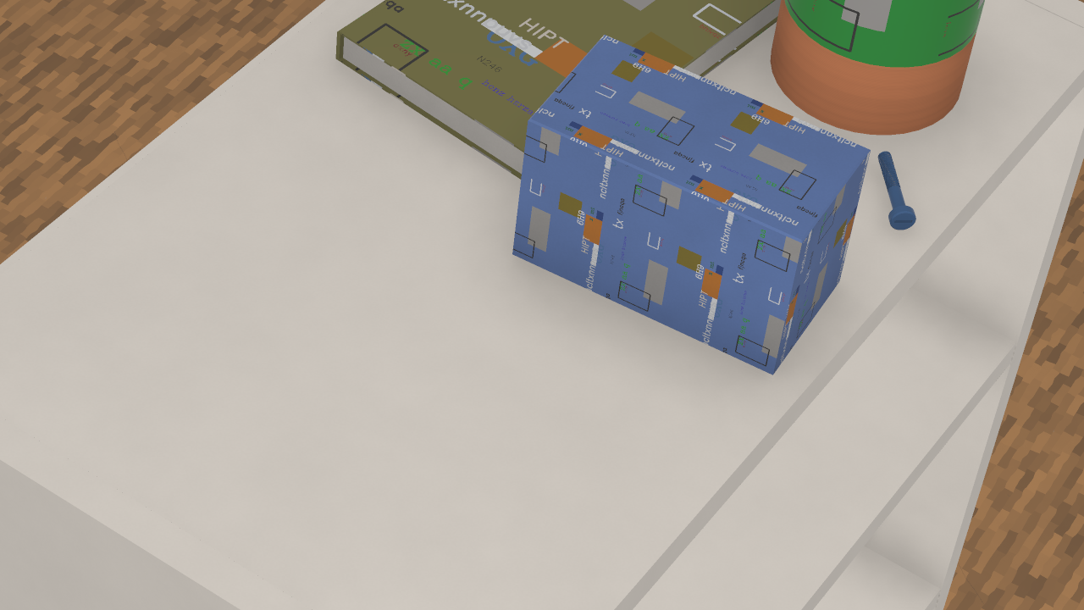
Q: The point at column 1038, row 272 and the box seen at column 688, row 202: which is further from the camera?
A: the point at column 1038, row 272
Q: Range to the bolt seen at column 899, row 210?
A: 120.2cm
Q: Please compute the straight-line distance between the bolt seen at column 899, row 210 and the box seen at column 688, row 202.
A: 13.6cm
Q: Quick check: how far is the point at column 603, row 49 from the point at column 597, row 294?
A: 10.1cm
